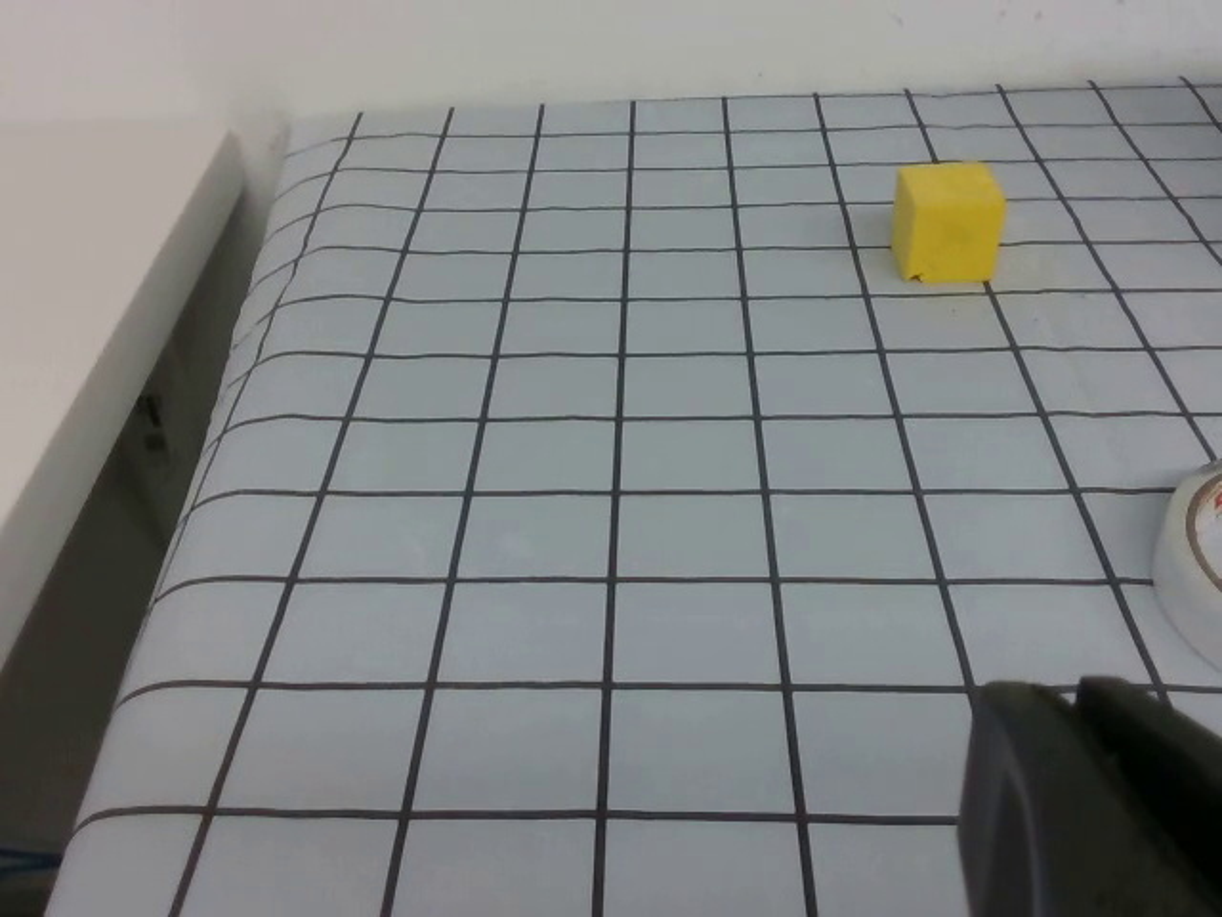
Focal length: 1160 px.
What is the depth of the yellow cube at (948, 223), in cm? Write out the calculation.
Actual size ≈ 4.5 cm
Opposite edges: (948, 163), (948, 281)
Apparent size = 281 - 163 = 118 px
Distance = focal length × actual size / apparent size = 1160 × 4.5 / 118 = 44.2 cm
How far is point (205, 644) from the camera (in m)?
0.319
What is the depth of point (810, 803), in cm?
27.3
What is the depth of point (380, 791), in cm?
28.0
